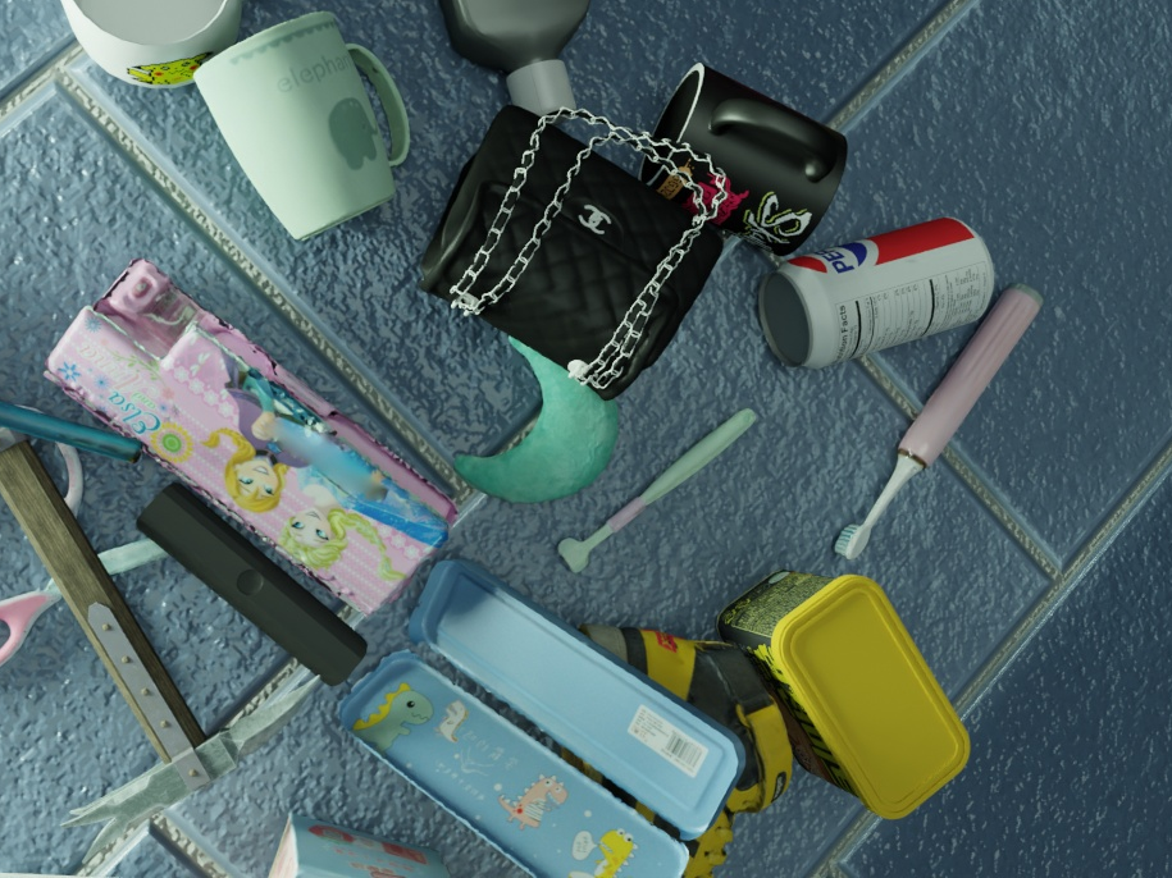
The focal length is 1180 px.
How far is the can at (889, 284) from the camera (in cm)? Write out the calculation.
Edges: (761, 325), (992, 259)
Physical size ≈ 15.1 cm
Size in the image = √((992 − 761)² + (325 − 259)²) = 240 px
Distance = focal length × physical size ÷ size in the image = 1180 × 15.1 ÷ 240 = 74.2 cm
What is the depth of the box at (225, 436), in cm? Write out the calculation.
Edges: (82, 309), (418, 567)
Physical size ≈ 23.1 cm
Size in the image = √((418 − 82)² + (567 − 309)²) = 424 px
Distance = focal length × physical size ÷ size in the image = 1180 × 23.1 ÷ 424 = 64.3 cm
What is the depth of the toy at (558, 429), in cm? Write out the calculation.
Edges: (566, 367), (504, 500)
Physical size ≈ 8.8 cm
Size in the image = √((566 − 504)² + (500 − 367)²) = 147 px
Distance = focal length × physical size ÷ size in the image = 1180 × 8.8 ÷ 147 = 70.6 cm
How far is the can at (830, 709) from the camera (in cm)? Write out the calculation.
Edges: (776, 572), (921, 805)
Physical size ≈ 16.4 cm
Size in the image = √((921 − 776)² + (805 − 572)²) = 274 px
Distance = focal length × physical size ÷ size in the image = 1180 × 16.4 ÷ 274 = 70.6 cm
